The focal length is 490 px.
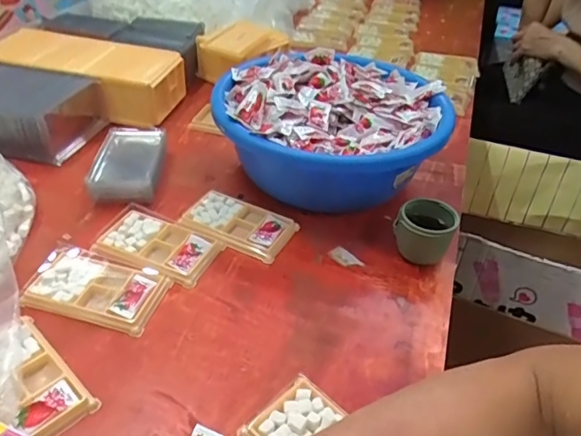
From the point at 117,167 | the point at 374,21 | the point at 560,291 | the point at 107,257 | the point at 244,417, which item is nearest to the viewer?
the point at 244,417

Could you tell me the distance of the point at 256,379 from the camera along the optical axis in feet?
1.526

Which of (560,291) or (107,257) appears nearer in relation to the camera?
(107,257)

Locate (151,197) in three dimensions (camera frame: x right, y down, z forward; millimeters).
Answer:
(-181, -27, 643)

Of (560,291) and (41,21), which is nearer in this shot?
(560,291)

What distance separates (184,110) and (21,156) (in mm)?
267

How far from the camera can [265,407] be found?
0.439 m

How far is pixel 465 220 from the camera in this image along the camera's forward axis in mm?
1142

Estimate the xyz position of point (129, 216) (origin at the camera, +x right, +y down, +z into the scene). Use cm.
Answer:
(-20.0, -0.2, 61.3)

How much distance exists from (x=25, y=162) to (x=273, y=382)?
19.21 inches

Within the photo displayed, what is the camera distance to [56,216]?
62.8 centimetres

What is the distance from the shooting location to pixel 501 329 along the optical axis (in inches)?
35.06

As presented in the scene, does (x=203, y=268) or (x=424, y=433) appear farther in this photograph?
(x=203, y=268)

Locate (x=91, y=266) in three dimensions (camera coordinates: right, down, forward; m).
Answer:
(-0.222, 0.054, 0.550)

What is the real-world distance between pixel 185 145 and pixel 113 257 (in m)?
0.272

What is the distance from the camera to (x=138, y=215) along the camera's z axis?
619mm

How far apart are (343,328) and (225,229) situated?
0.197 m

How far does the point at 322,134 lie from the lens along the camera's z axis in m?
0.631

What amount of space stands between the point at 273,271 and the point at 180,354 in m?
0.150

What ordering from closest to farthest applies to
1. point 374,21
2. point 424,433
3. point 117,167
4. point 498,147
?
point 424,433
point 117,167
point 498,147
point 374,21

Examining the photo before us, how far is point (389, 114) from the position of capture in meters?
0.678

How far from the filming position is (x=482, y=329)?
0.905 metres

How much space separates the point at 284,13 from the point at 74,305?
904mm
